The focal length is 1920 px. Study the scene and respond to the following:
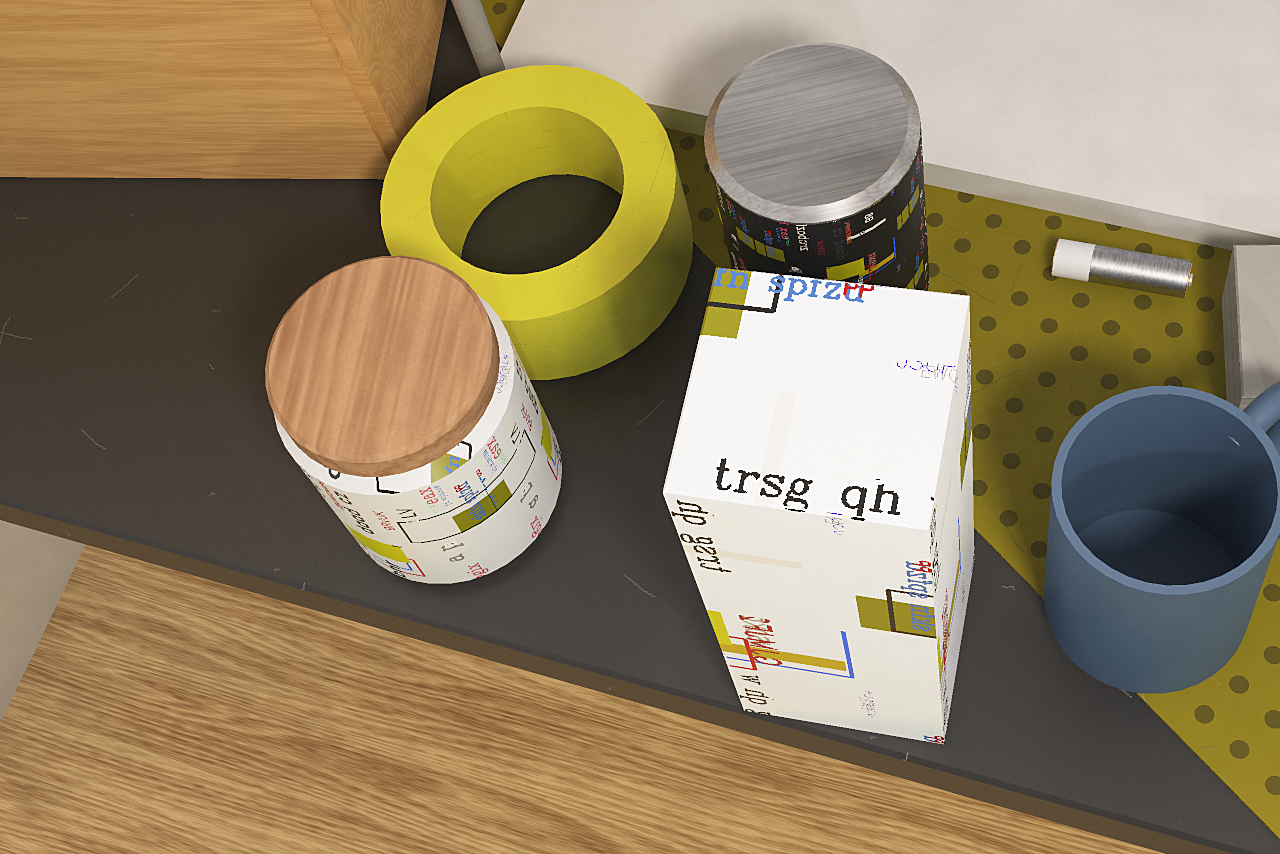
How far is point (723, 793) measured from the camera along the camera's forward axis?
1.488 meters

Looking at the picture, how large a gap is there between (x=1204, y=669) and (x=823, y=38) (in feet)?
0.982

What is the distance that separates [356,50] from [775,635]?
291 millimetres

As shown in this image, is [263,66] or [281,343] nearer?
[281,343]

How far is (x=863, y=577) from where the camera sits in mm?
535

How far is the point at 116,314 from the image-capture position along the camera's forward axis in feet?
2.627

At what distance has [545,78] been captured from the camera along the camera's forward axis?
75.6cm

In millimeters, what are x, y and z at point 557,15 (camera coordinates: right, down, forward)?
(-35, -174, 810)

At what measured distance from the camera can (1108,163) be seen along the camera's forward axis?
73.5 cm

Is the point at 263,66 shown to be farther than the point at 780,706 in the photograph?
Yes

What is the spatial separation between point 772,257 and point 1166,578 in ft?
0.584

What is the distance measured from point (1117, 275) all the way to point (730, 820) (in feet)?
2.780

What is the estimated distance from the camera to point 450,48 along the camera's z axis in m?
0.833

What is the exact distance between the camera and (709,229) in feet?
2.526

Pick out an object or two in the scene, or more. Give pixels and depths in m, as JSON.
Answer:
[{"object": "jar", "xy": [414, 418], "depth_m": 0.630}, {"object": "can", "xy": [821, 168], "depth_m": 0.643}]

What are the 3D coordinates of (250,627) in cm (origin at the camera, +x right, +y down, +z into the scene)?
(-32.8, 16.9, 161.6)

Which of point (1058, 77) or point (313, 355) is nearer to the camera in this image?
point (313, 355)

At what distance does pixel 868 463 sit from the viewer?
50.4 centimetres
